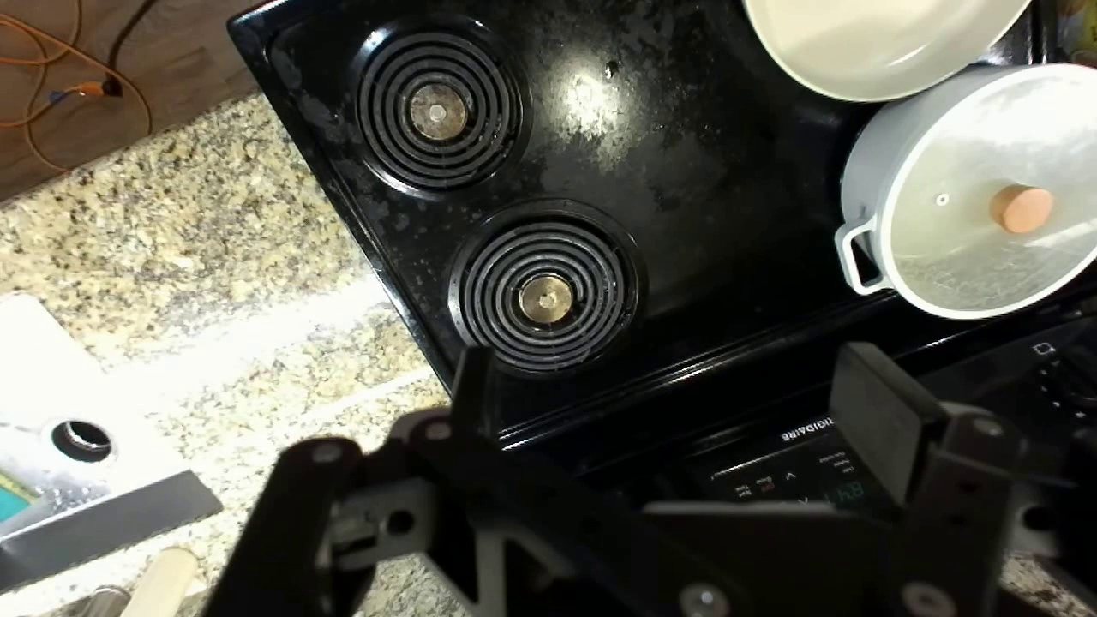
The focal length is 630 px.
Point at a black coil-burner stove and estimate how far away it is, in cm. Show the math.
Location: (577, 159)
Opposite edges: (353, 232), (878, 107)
Apparent span = sqrt((878 - 353)^2 + (232 - 107)^2) = 540 px
Real span: about 57.7 cm
Depth = focal length * real span / apparent span = 630 * 57.7 / 540 = 67.3 cm
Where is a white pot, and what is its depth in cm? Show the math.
Location: (996, 131)
Opposite edges: (966, 71), (966, 318)
Apparent span = 318 - 71 = 247 px
Real span: about 23.9 cm
Depth = focal length * real span / apparent span = 630 * 23.9 / 247 = 61.0 cm
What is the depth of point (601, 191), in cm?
68.7
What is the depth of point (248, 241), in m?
0.728
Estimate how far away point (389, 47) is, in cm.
59.7
